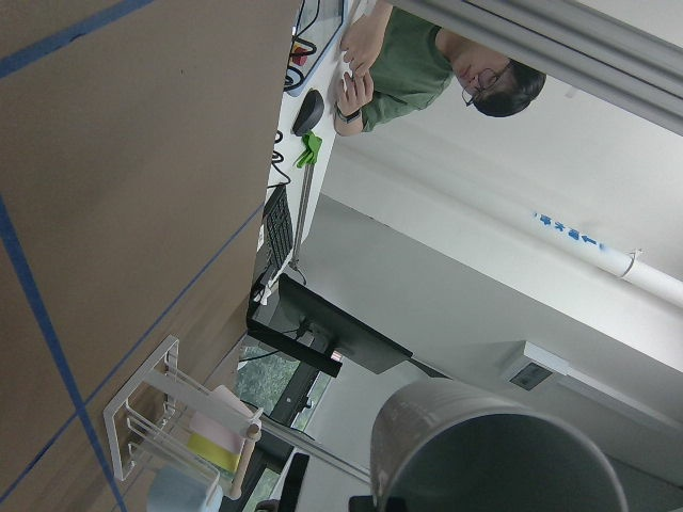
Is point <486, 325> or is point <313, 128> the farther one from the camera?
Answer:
point <486, 325>
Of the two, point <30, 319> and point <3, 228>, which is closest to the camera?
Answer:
point <3, 228>
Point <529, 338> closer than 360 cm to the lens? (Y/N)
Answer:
Y
